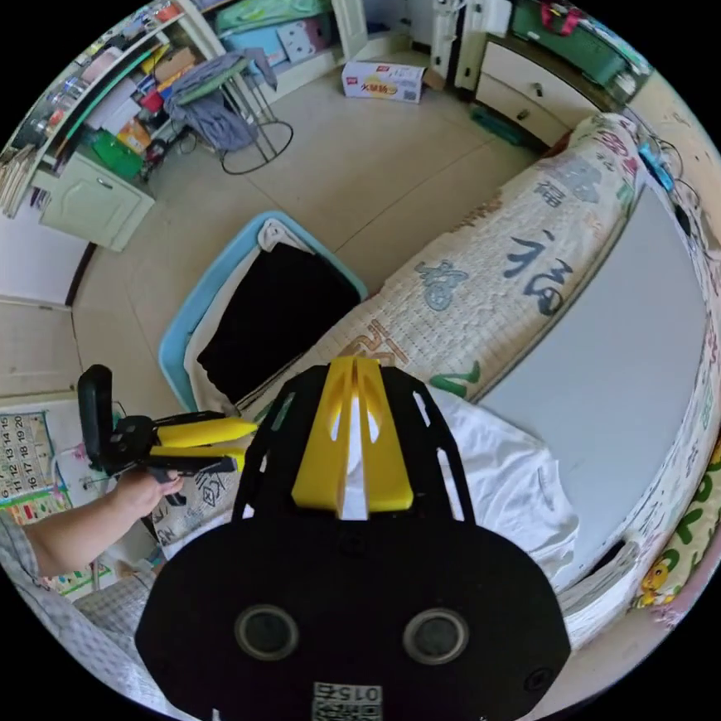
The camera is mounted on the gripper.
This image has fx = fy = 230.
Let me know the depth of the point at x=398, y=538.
1.8 in
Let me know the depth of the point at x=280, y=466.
2.6 in
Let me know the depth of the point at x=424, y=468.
2.6 in
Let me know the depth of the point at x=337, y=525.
1.9 in
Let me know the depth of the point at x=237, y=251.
28.1 in
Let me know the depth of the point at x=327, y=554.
1.6 in
